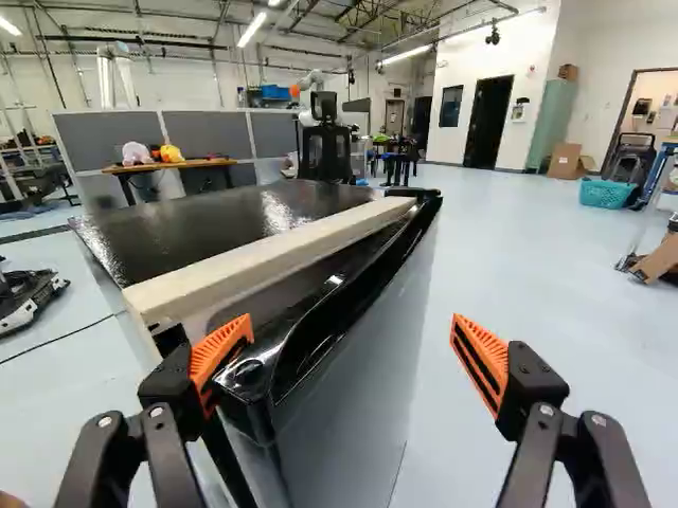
nearer of point (321, 41) and point (96, 162): Point (96, 162)
point (114, 395) compared to the pale strip near (266, 259), nearer: The pale strip near (266, 259)
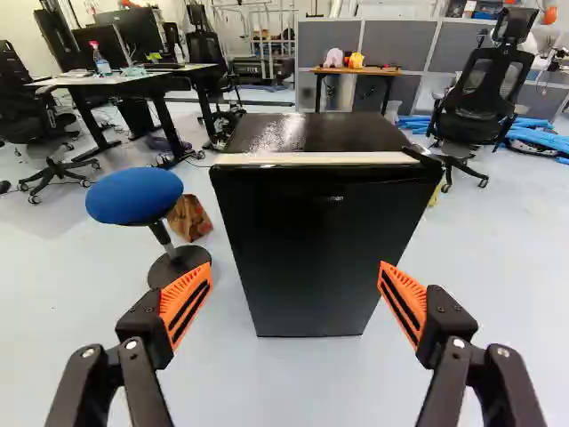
nearer of the pale strip near (315, 158) and point (174, 159): The pale strip near (315, 158)
point (513, 26) compared to point (474, 14), nearer: Point (513, 26)
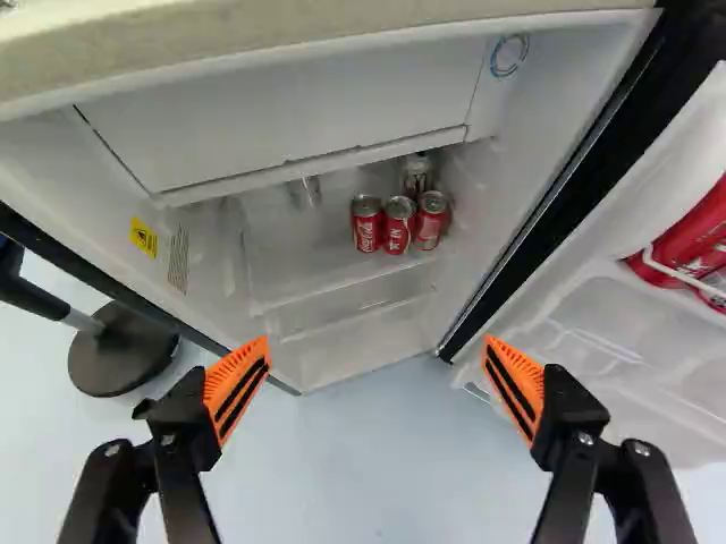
nearer of the paler can near (416, 172) and point (448, 394): The paler can near (416, 172)
point (447, 302) compared to point (230, 364), nearer: Point (230, 364)
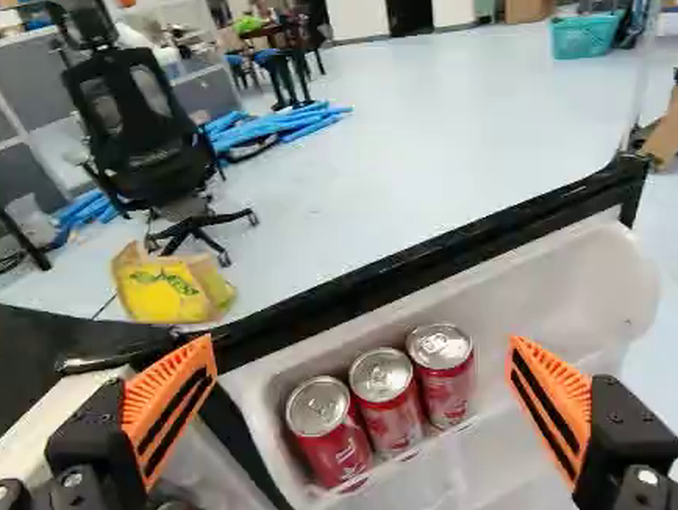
nearer of point (75, 299) and the teal basket near (586, 38): Point (75, 299)
point (64, 193) compared to the yellow bag near (163, 285), nearer: The yellow bag near (163, 285)
